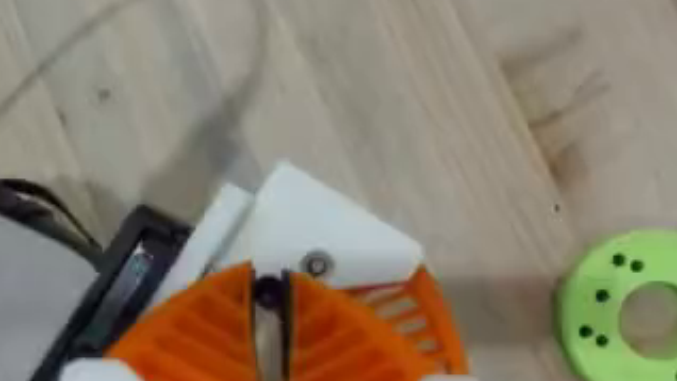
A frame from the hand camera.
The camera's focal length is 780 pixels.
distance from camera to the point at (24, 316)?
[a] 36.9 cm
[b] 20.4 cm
[b] 20.4 cm
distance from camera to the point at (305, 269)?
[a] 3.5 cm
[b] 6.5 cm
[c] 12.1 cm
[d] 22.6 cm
[d] 22.6 cm
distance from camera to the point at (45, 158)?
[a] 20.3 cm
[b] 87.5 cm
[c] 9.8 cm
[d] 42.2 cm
[d] 42.2 cm
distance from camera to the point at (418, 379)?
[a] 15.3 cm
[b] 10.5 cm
[a] 15.3 cm
